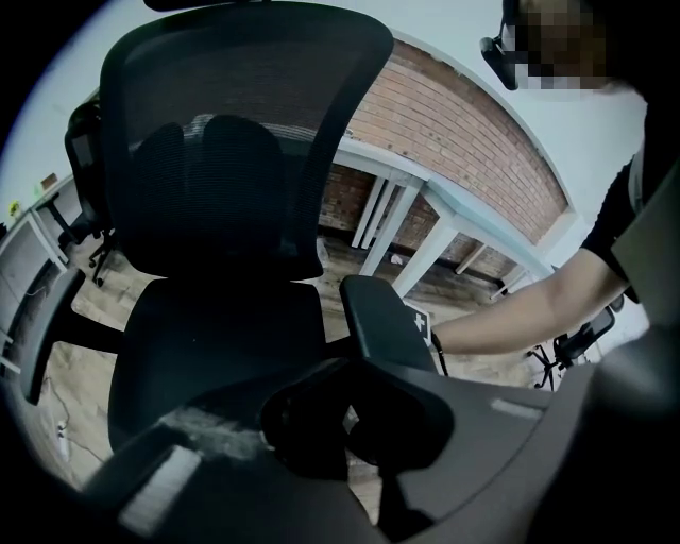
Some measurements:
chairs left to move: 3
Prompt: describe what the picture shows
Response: A fisheye view of an office where a person reaches toward the armrest of a mesh-backed office chair, with tables and a brick wall behind.

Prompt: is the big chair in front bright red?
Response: No, the big chair in front is black.

Prompt: I need to know: is the point at (361, 265) over 80 centimetres from the camera? Return JSON.
Response: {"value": true}

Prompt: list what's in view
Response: Office chairs, white tables, a brick wall section, a wood-look floor, a person with a blurred face, and dark gripper parts at the bottom.

Prompt: Measure the straight-line distance from the black office chair located at (228, 182) to the point at (443, 142). Report lengths in cm. Return JSON.
Response: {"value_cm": 117.3}

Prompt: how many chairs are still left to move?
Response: 3 chairs are left to move.

